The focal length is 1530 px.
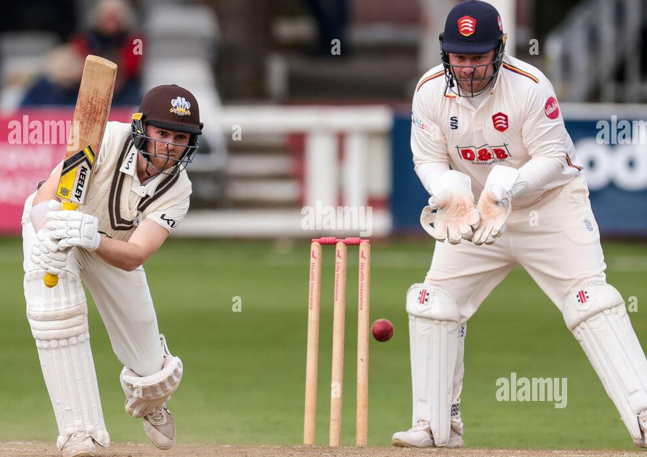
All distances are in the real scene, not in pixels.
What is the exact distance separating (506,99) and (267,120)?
8.57 meters

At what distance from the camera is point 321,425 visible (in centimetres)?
743

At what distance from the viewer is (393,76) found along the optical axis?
58.4ft

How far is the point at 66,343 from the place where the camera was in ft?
18.7

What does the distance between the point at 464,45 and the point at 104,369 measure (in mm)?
3677

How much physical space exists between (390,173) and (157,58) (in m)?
3.37

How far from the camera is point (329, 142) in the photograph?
1437 cm

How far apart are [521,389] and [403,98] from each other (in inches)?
355

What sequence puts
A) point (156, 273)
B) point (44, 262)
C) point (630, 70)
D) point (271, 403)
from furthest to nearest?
point (630, 70) → point (156, 273) → point (271, 403) → point (44, 262)

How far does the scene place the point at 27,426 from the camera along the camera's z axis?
7.18 m

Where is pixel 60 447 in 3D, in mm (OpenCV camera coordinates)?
(-991, 826, 5748)

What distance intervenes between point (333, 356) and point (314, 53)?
39.4ft

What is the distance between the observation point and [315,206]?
14.2m

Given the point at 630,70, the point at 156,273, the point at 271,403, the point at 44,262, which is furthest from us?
the point at 630,70

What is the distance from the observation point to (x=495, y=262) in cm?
632

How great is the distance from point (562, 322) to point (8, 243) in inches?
257

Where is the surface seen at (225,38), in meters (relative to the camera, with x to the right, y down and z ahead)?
(-1.18, -2.30, 18.48)

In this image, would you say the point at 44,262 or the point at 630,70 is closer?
the point at 44,262

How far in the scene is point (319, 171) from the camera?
14.4 meters

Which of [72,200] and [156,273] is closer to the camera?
[72,200]

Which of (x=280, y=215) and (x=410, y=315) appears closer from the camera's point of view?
(x=410, y=315)

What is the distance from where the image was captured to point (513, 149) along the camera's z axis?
20.2ft

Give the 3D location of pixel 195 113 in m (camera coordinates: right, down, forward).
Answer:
(-0.48, -0.43, 5.76)
